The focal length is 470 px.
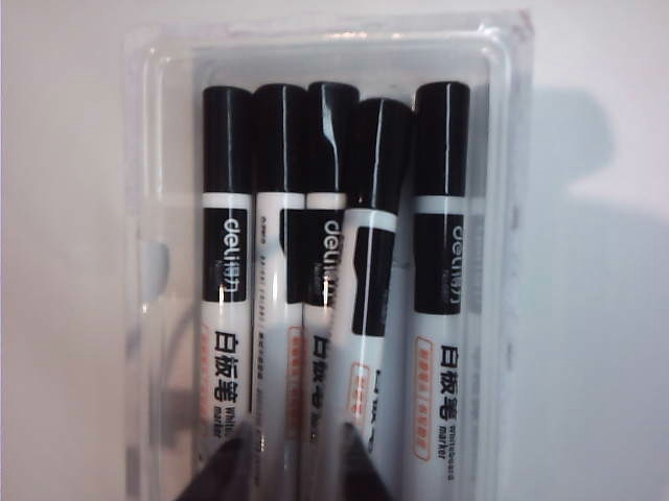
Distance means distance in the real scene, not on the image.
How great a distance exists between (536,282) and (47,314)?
164mm

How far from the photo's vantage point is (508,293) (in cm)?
13.9

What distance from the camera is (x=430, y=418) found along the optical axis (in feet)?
0.428

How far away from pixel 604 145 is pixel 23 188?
19.0 centimetres

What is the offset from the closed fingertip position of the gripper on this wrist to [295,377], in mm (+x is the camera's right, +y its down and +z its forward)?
(-4, 0, 42)

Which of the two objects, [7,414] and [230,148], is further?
[7,414]

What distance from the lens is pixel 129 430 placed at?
0.539 feet

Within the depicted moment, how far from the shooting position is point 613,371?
0.141m

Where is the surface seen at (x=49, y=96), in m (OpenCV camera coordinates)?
(-0.100, -0.052, 0.164)

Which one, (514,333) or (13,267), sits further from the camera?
(13,267)

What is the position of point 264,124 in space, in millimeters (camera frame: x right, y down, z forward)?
(-22, -36, 136)

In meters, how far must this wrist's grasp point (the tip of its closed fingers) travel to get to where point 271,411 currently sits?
0.045

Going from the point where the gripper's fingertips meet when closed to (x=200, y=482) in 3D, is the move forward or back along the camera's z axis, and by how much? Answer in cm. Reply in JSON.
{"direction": "back", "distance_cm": 1.8}

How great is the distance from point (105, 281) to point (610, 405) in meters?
0.166

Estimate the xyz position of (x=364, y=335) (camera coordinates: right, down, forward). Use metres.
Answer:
(0.006, 0.023, 0.124)

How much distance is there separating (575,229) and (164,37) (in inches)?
5.63

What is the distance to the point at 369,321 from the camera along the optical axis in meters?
0.124

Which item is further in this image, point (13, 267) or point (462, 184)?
point (13, 267)

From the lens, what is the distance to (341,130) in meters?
0.132

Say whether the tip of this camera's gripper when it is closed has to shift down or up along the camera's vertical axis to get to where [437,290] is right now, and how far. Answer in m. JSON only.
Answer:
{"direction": "up", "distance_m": 0.026}

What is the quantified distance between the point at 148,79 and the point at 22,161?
55 mm

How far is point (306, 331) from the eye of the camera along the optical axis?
0.136 metres

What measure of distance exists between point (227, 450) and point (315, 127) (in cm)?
8.6

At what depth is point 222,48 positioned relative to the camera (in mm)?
154

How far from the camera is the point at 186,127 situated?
6.18 inches
